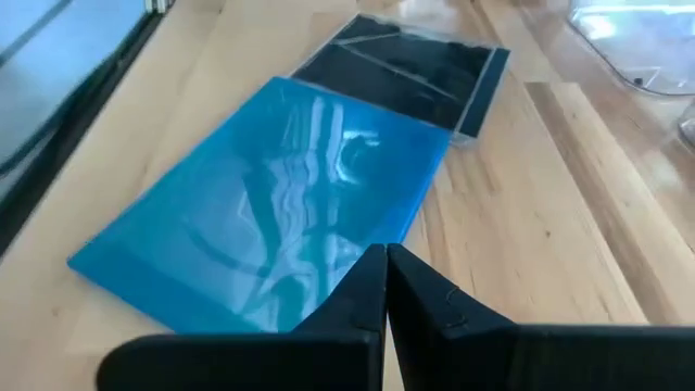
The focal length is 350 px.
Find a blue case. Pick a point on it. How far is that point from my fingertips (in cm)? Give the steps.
Where the fingertips would meet: pixel (382, 257), depth ≈ 10.9 cm
Blue case: pixel (232, 248), depth ≈ 17.5 cm
Forward = object depth - fingertip depth = 17.5 - 10.9 = 6.6 cm
Right of the fingertips ≈ -6.8 cm
Down from the fingertips ≈ 0.7 cm
Distance = sqrt(forward^2 + right^2 + down^2) = sqrt(6.6^2 + (-6.8)^2 + 0.7^2) = 9.5 cm
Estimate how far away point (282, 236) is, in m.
0.18
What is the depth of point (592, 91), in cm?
27.4
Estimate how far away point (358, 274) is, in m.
0.08
